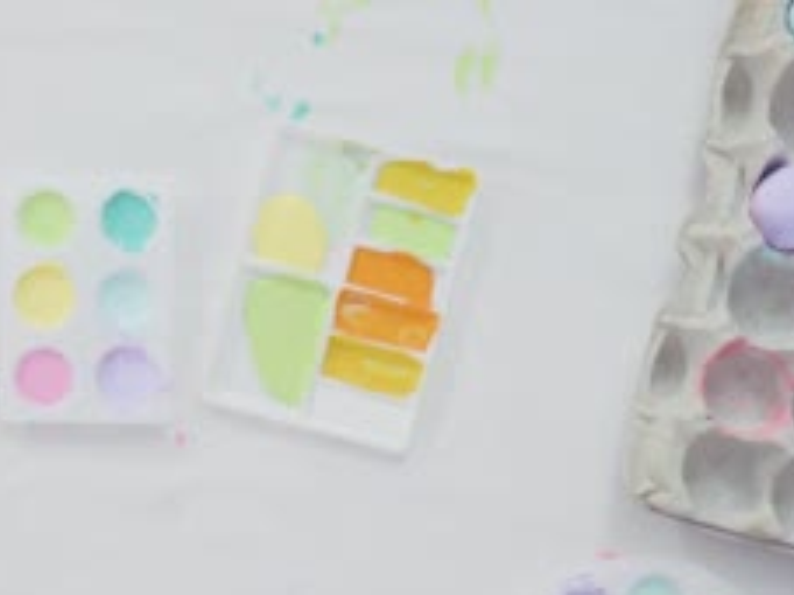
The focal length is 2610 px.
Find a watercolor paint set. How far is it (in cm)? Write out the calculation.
Location: (344, 288)
Endpoints: (306, 428), (383, 152)
Span in pixels = sqrt((383 - 306)^2 + (428 - 152)^2) = 287 px
Real span ≈ 14.3 cm
Distance from the camera = focal length * real span / span in pixels = 2610 * 14.3 / 287 = 130.0 cm
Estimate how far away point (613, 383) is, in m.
1.30
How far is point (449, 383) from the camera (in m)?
1.30
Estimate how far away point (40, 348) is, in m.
1.30
